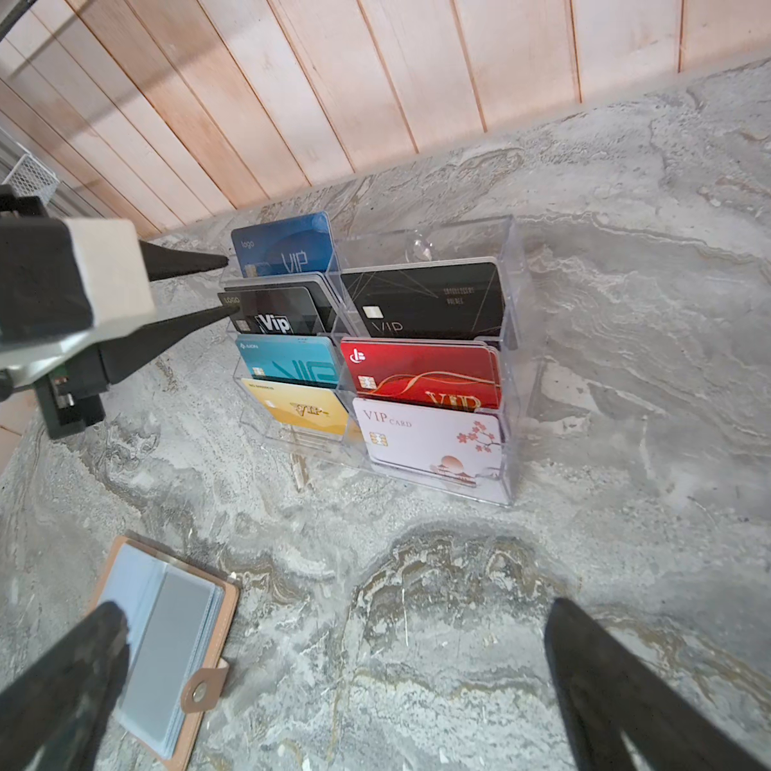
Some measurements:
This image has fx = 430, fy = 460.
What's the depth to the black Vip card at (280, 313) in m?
Looking through the camera, the black Vip card at (280, 313) is about 0.280 m away.
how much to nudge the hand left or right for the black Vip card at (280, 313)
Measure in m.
The side offset from the fingertips to the black Vip card at (280, 313) works out to 0.031 m left.
